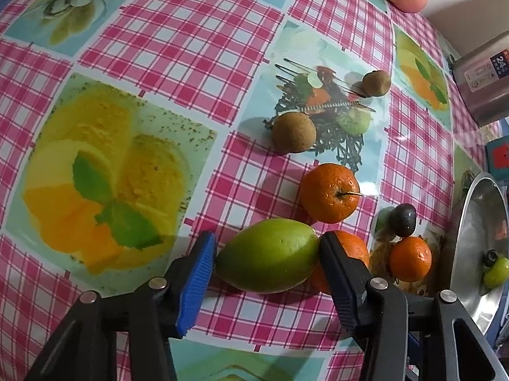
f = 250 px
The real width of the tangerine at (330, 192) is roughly 3 cm.
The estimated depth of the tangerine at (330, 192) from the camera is 13 cm.
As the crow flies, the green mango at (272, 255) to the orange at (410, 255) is 11 cm.
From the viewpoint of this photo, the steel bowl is 23 cm away.
